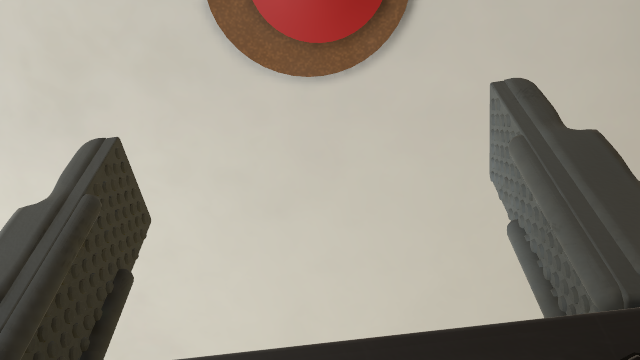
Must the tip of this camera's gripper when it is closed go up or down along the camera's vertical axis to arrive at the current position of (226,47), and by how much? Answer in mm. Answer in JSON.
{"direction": "up", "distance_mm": 75}

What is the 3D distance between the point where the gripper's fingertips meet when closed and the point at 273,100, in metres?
0.229

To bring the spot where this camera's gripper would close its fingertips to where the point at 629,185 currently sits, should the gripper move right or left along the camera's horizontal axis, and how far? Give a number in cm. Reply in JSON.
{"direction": "right", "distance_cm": 5.6}

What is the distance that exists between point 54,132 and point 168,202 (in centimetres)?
8.9

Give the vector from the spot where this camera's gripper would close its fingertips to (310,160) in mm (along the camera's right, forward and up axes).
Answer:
(-4, 247, 7)

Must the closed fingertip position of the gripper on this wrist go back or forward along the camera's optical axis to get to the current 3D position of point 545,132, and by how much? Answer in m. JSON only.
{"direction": "back", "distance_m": 0.037}

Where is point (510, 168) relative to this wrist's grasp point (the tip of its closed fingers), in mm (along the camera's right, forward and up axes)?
(46, -23, -4)

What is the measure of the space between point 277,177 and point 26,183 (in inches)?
7.03

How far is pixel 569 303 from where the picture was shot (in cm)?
10.4

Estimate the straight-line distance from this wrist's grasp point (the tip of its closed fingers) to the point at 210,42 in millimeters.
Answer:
225

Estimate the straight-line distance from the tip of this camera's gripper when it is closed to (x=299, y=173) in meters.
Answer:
0.253

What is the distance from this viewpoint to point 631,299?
0.079 metres

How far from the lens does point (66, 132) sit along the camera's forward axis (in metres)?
0.388

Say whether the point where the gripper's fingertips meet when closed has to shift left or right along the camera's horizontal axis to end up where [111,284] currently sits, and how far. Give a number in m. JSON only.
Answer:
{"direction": "left", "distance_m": 0.045}

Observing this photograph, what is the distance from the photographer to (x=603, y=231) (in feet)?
0.298

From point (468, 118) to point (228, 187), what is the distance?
0.173 m

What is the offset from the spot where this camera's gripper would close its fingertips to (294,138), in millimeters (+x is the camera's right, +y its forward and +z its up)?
(-14, 238, 22)

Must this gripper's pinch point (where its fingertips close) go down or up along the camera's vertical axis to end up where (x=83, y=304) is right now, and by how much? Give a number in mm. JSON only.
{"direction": "down", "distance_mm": 32}

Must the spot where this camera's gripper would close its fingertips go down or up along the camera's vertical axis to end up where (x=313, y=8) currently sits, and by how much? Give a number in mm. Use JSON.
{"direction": "up", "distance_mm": 91}

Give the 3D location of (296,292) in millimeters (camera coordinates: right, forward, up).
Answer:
(-19, 468, -91)
